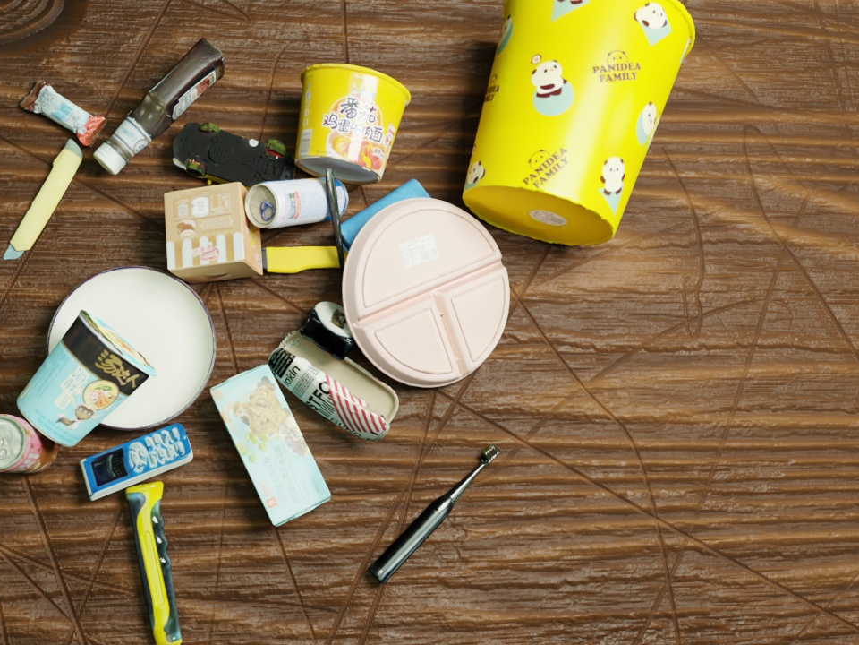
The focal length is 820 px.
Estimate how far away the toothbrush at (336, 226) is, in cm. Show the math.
Edges: (330, 169), (342, 284)
Physical size across the line of sight ≈ 13.8 cm
Size in the image = √((342 - 330)² + (284 - 169)²) = 116 px
Distance = focal length × physical size / size in the image = 820 × 13.8 / 116 = 97.6 cm
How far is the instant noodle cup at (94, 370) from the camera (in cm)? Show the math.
Edges: (122, 339), (40, 433)
Physical size across the line of sight ≈ 13.4 cm
Size in the image = √((122 - 40)² + (433 - 339)²) = 125 px
Distance = focal length × physical size / size in the image = 820 × 13.4 / 125 = 87.9 cm
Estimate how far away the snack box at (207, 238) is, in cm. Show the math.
Edges: (214, 184), (214, 281)
Physical size across the line of sight ≈ 11.4 cm
Size in the image = 281 - 184 = 97 px
Distance = focal length × physical size / size in the image = 820 × 11.4 / 97 = 96.4 cm
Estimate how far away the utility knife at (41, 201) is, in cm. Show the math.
Edges: (77, 143), (14, 259)
Physical size across the line of sight ≈ 16.0 cm
Size in the image = √((77 - 14)² + (259 - 143)²) = 132 px
Distance = focal length × physical size / size in the image = 820 × 16.0 / 132 = 99.4 cm
